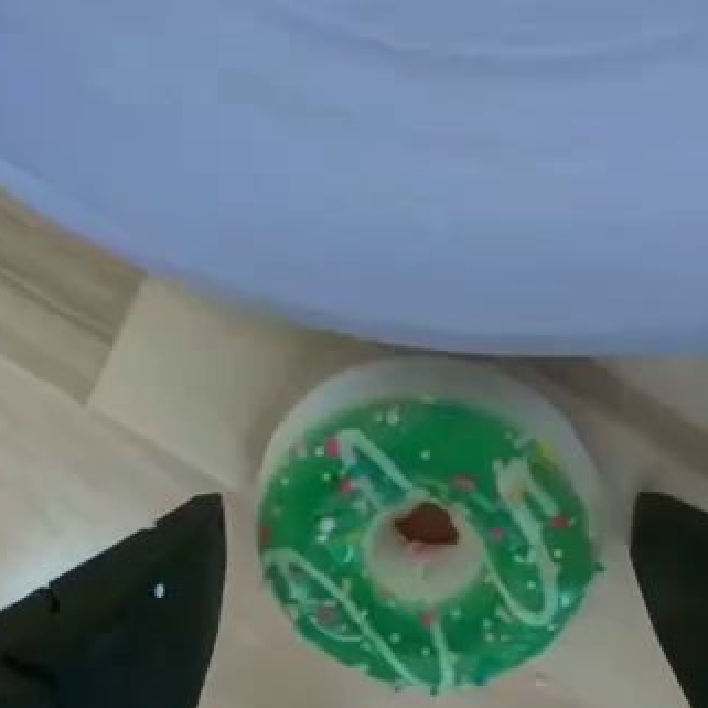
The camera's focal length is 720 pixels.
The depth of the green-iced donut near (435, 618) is 3.9 inches.
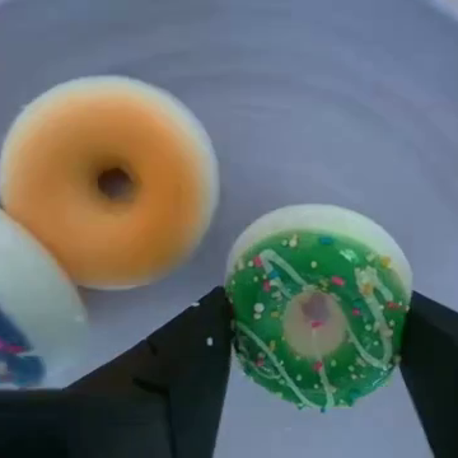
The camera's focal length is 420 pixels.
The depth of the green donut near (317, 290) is 3.4 inches.
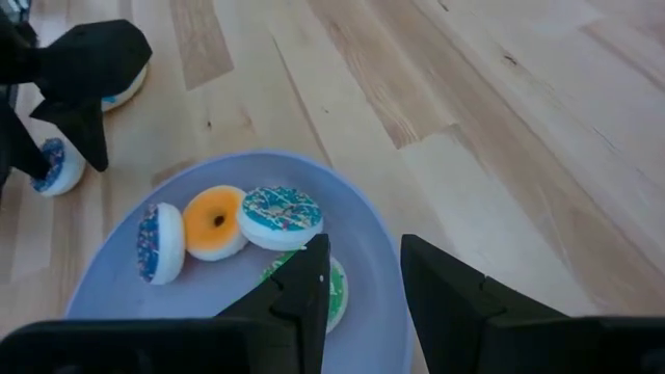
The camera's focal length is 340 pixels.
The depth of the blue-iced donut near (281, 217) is 7.1 inches.
